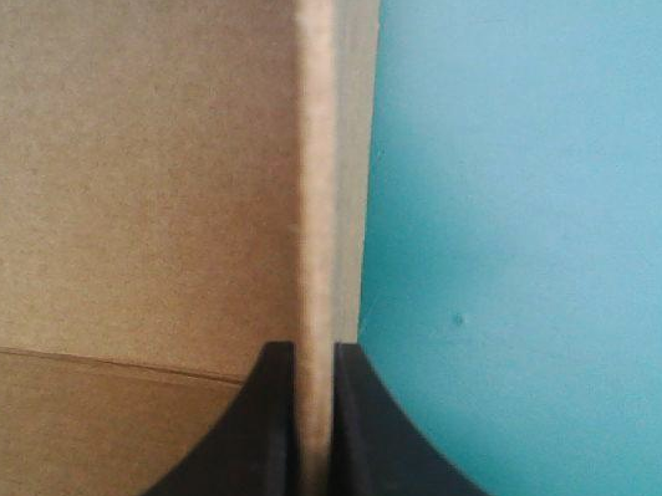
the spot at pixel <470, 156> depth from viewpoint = 22.4 cm
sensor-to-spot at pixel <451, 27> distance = 21.8 cm
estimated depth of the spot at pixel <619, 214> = 22.3 cm
